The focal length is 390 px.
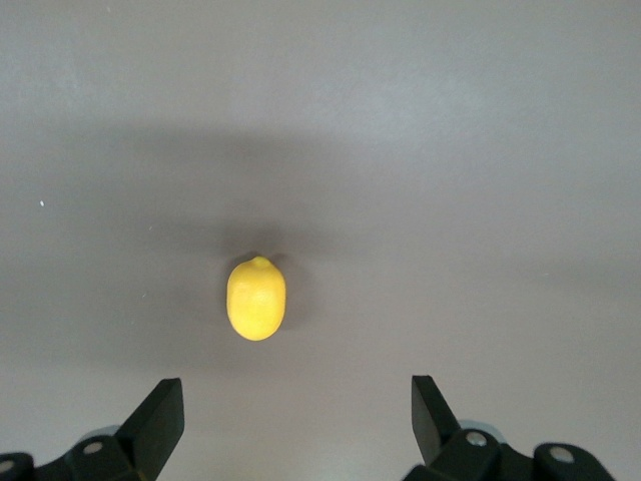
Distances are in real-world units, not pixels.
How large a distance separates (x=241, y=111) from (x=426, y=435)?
1.142 feet

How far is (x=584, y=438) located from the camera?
501 millimetres

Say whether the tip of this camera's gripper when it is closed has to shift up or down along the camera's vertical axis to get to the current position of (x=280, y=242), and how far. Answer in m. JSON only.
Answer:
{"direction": "up", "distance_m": 0.060}

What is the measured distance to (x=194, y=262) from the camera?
43.9 cm

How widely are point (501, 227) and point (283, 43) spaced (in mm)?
296

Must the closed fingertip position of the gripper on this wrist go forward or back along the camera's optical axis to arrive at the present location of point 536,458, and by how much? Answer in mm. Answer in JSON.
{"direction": "back", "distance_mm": 67}

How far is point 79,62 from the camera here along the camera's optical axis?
1.246 feet

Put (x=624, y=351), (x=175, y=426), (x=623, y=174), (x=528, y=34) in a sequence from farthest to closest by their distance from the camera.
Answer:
1. (x=624, y=351)
2. (x=623, y=174)
3. (x=528, y=34)
4. (x=175, y=426)

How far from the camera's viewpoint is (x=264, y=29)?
36.9 centimetres

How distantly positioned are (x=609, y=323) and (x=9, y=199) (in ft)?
2.285

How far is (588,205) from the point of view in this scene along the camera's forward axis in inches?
16.26

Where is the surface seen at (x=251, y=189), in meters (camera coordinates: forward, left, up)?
(0.414, 0.076, 0.056)

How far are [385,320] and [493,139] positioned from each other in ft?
0.753

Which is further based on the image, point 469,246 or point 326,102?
point 469,246

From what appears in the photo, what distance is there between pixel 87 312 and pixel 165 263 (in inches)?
4.70

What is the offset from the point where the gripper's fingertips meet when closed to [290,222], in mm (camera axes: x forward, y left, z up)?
(260, 24, 81)

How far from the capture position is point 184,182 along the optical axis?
41.3cm

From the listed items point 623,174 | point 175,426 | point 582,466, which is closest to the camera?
point 582,466

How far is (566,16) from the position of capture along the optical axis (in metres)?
0.362

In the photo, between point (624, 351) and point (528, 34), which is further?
point (624, 351)

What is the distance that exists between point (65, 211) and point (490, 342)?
509 mm

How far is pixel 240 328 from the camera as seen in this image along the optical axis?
40.7 cm

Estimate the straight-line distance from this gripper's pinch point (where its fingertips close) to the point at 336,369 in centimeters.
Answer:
32.8

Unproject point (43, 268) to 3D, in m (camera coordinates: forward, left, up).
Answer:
(0.443, 0.322, -0.030)

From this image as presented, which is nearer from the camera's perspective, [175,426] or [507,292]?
[175,426]

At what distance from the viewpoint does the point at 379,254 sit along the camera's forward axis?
43.3 cm

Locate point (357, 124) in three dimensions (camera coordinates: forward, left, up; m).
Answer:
(0.393, -0.034, 0.119)
